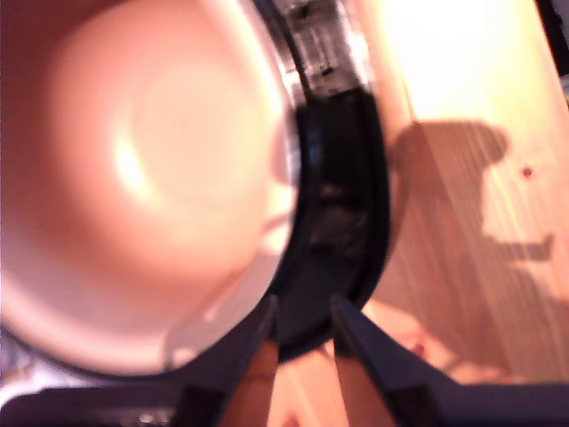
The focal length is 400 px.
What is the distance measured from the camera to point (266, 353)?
0.105 meters

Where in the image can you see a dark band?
(342,204)

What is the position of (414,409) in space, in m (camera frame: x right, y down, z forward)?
(0.019, 0.030, 0.061)

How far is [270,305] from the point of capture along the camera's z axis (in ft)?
0.395

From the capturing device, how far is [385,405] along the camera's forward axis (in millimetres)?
75

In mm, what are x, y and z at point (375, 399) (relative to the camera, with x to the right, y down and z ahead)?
(18, 38, 81)

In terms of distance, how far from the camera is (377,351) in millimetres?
91

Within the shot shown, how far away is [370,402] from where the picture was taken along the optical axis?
8.6cm

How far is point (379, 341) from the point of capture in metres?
0.096

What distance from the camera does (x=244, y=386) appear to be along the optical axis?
3.40 inches

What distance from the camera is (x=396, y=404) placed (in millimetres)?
69

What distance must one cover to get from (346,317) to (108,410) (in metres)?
0.068

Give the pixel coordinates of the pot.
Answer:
(150,178)
